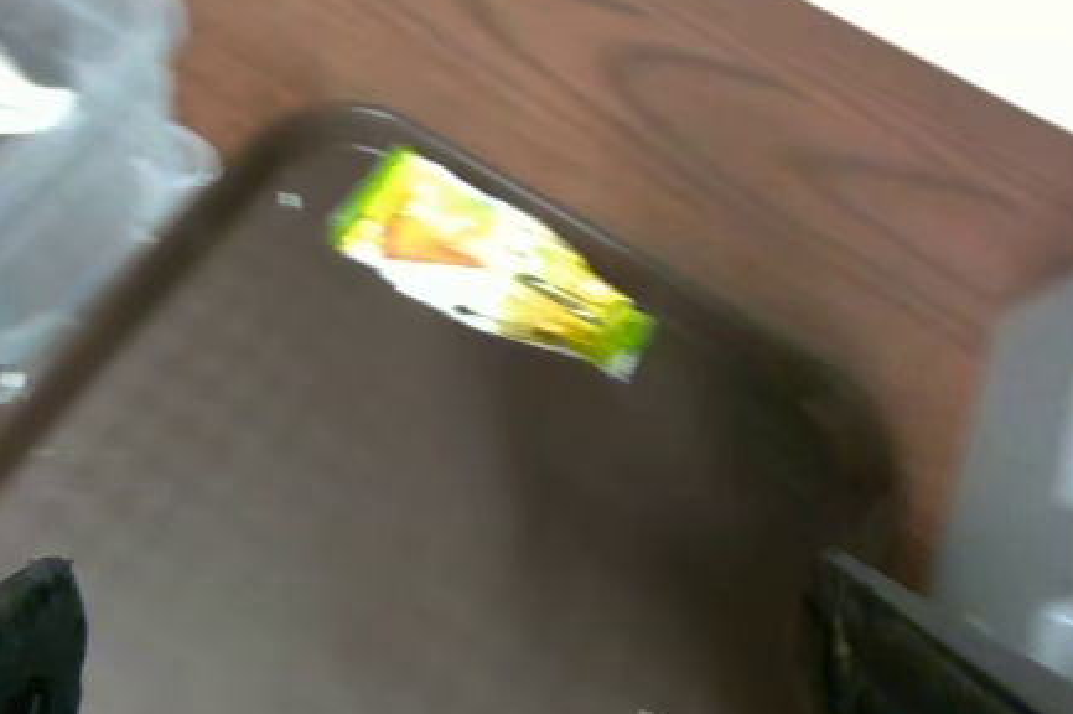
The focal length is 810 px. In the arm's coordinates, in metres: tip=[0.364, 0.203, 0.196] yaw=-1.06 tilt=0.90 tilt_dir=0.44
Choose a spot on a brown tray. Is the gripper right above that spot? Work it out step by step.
Brown tray: at (439, 549)
Where the gripper would land: (372, 695)
Gap right in the image ≈ 0.023 m
Gap up in the image ≈ 0.050 m
Image right, in the arm's axes = (cos(yaw), sin(yaw)) = (cos(-1.06), sin(-1.06)) = (0.489, -0.872)
Image up, in the arm's axes = (-sin(yaw), cos(yaw)) = (0.872, 0.489)
Move = gap right · image right + gap up · image up = 0.023 · (0.489, -0.872) + 0.050 · (0.872, 0.489) = (0.055, 0.004) m
Goal = tip + move = (0.364, 0.203) + (0.055, 0.004) = (0.419, 0.207) m
Length of the move = √(0.055² + 0.004²) = 0.055 m
Lined up (within 0.02 m)? 0.055 ≥ 0.02, so no
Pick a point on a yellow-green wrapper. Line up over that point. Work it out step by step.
Yellow-green wrapper: at (449, 244)
Where the gripper would land: (372, 695)
Gap right in the image ≈ 0.024 m
Gap up in the image ≈ 0.169 m
Image right, in the arm's axes = (cos(yaw), sin(yaw)) = (cos(-1.06), sin(-1.06)) = (0.489, -0.872)
Image up, in the arm's axes = (-sin(yaw), cos(yaw)) = (0.872, 0.489)
Move = gap right · image right + gap up · image up = 0.024 · (0.489, -0.872) + 0.169 · (0.872, 0.489) = (0.159, 0.062) m
Goal = tip + move = (0.364, 0.203) + (0.159, 0.062) = (0.523, 0.265) m
Length of the move = √(0.159² + 0.062²) = 0.171 m
Lined up before moving (within 0.02 m)? 0.171 ≥ 0.02, so no
